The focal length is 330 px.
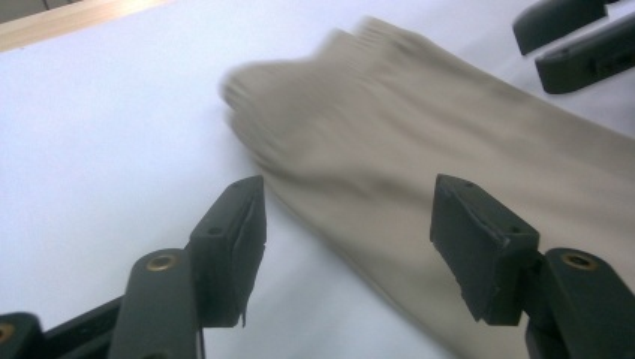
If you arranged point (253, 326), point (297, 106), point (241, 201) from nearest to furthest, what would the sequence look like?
1. point (241, 201)
2. point (253, 326)
3. point (297, 106)

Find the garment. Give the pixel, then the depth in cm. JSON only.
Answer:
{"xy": [420, 135], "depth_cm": 18.0}

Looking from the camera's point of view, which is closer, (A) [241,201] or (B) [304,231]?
(A) [241,201]

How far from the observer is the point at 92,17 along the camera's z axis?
301mm

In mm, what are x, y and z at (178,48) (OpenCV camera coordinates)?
(-99, -94, 232)

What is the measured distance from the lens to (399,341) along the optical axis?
121mm

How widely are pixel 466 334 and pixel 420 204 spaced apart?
0.181 feet

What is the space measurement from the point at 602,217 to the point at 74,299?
0.773 ft

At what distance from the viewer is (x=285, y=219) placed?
0.496 feet

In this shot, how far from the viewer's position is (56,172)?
16.7cm

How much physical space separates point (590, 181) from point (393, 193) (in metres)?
0.10

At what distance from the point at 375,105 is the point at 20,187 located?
0.631 ft

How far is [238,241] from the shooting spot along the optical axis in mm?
75

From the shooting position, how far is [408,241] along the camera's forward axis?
0.462 feet

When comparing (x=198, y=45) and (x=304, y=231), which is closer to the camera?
(x=304, y=231)

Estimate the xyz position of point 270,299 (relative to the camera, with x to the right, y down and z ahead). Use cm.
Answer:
(-1.8, 4.9, 13.0)

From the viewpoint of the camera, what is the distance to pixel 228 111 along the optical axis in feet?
0.63

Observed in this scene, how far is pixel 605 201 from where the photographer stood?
0.16 m
